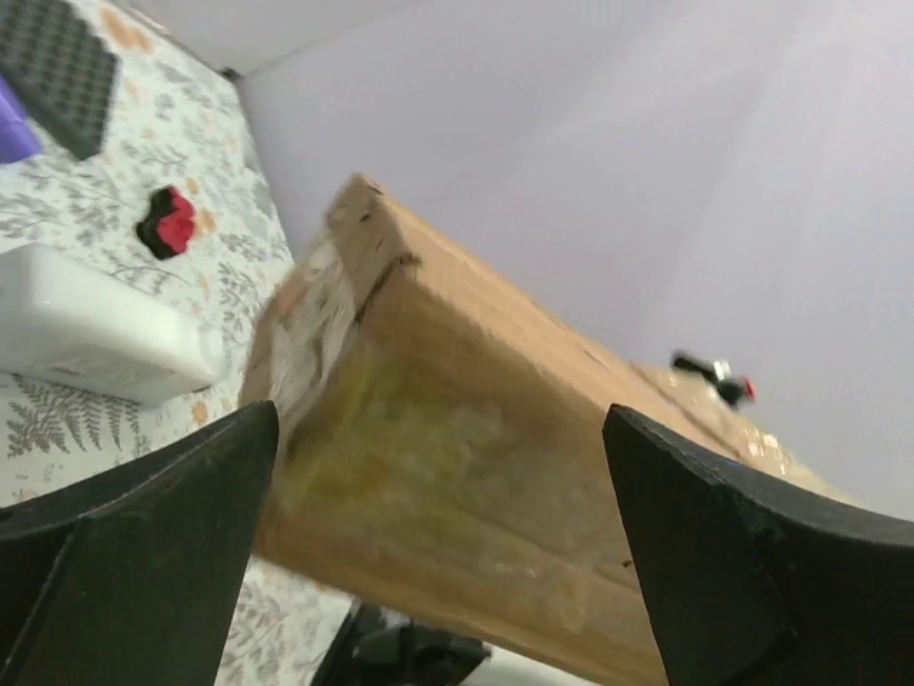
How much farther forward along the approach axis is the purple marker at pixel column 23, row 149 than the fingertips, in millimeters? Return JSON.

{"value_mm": 256}

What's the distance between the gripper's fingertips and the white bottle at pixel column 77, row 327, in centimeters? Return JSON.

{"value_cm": 25.8}

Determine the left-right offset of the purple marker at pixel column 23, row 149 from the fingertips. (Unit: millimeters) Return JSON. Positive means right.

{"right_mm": -283}

